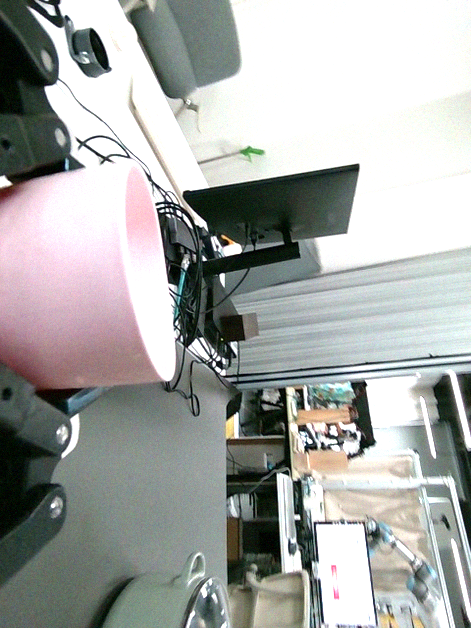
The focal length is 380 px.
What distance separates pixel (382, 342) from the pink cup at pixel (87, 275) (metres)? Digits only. 2.42
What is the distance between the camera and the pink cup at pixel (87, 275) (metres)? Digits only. 0.09
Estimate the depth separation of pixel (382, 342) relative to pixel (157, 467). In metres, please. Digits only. 1.54
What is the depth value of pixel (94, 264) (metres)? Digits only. 0.09
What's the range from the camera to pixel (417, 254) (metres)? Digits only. 2.50
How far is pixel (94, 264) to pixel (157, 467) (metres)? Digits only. 0.75
